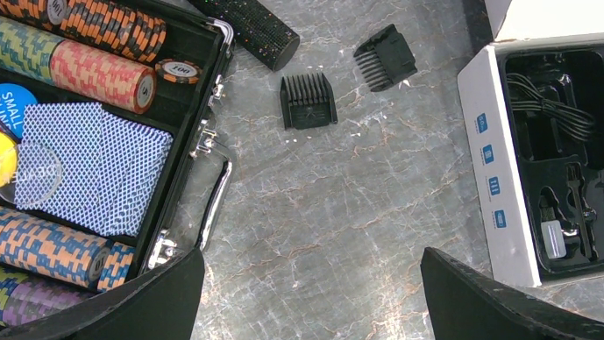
1. Scanning the image column by column from right to left, which do you reach first, the square-set comb located at (307, 100) or the loose poker chip located at (178, 71)?
A: the square-set comb B: the loose poker chip
A: the square-set comb
2. Which side of the loose poker chip located at (178, 71) is the blue disc on, right or left?
A: right B: left
B: left
3. Packing a shelf left to right in the order shown in the photo, does the square-set comb located at (307, 100) go in before or after the blue-patterned card deck?
A: before B: after
B: after
4. If you sort the blue disc and the slanted comb located at (385, 57) by negative x ascending, which is at index 0, the slanted comb located at (385, 57) or the blue disc?
A: the slanted comb B: the blue disc
A: the slanted comb
5. To separate the blue-patterned card deck from the slanted comb located at (385, 57) by inserting the gripper between them, on which side of the blue-patterned card deck does it enter in the image, right or left?
A: left B: right
B: right
6. Does a band rising from the image's bottom edge touch the blue-patterned card deck before it touches the blue disc?
A: no B: yes
B: yes
